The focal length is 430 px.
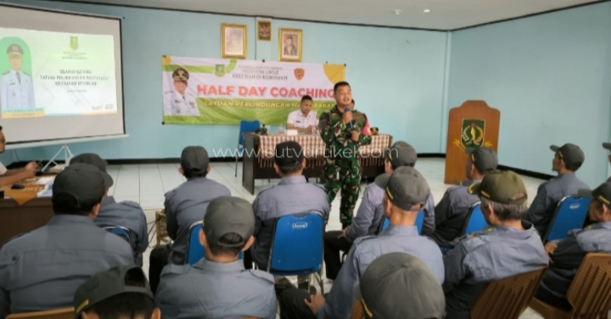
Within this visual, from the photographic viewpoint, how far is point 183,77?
817cm

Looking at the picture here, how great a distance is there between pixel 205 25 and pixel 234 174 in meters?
2.97

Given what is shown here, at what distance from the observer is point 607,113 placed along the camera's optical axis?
21.2ft

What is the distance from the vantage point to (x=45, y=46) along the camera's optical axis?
5.36 meters

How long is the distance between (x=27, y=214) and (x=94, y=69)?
11.8 ft

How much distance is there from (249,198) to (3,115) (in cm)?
303

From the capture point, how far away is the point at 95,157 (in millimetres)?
2773

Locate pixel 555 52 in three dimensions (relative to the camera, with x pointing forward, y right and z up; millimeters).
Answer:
(7242, 4182, 1796)

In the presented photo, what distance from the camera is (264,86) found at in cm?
862

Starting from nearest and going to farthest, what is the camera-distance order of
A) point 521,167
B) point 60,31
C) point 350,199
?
point 350,199 → point 60,31 → point 521,167

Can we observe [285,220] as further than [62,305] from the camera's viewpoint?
Yes

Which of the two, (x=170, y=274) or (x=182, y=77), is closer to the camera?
(x=170, y=274)

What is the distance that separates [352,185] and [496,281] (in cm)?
244

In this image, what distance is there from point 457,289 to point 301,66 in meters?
7.38

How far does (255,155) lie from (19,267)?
14.7 ft

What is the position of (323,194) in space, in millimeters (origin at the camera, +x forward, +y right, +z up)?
(2689, 113, -219)

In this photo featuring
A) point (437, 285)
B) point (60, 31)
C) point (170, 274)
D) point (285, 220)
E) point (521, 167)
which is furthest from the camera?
point (521, 167)

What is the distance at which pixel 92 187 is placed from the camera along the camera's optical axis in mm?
1753

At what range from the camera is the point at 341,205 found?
13.6 ft

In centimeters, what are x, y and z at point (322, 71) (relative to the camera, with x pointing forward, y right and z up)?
(897, 34, 182)

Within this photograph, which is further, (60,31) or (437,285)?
(60,31)

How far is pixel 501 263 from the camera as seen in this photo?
5.67ft

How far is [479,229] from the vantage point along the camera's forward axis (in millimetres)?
2691
